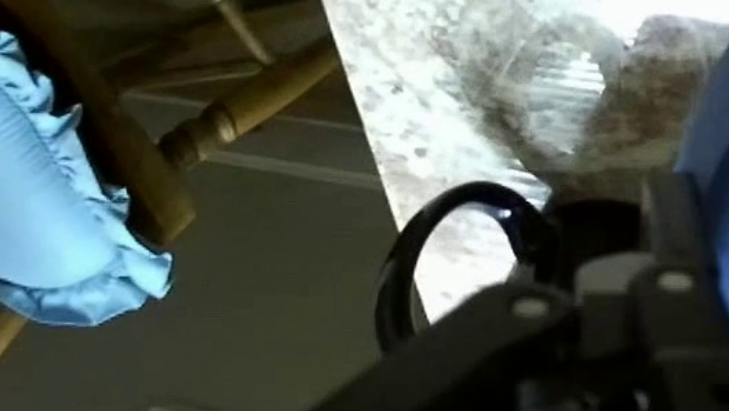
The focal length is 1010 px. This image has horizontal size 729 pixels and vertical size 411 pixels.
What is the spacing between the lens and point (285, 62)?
92.0 cm

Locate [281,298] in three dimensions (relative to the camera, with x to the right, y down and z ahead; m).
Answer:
(-0.078, 0.091, 1.048)

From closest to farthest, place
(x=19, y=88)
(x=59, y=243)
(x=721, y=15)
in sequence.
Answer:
1. (x=721, y=15)
2. (x=19, y=88)
3. (x=59, y=243)

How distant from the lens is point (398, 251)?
0.316 m

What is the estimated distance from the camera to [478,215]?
1.176 feet

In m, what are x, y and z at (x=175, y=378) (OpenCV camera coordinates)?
(-0.175, 0.164, 1.034)

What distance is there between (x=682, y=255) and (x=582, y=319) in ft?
0.059

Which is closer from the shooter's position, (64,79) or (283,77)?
(64,79)

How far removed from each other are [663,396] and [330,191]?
1051mm

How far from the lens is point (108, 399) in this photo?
106.1 centimetres

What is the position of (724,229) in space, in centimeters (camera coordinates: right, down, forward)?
(5.4, 0.4, 14.6)

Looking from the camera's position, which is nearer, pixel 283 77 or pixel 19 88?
pixel 19 88

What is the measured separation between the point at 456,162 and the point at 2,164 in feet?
1.578

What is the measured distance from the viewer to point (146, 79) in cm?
112.1

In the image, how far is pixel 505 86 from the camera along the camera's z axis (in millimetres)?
313

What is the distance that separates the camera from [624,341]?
0.389 ft

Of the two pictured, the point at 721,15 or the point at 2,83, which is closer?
the point at 721,15

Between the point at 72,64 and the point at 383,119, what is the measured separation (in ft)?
1.380

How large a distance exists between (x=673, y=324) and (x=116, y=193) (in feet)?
2.122

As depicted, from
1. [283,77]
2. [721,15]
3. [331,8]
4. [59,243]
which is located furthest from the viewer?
[283,77]

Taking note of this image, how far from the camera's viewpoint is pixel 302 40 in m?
1.100

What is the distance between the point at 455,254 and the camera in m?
0.382

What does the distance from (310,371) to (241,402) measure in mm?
67
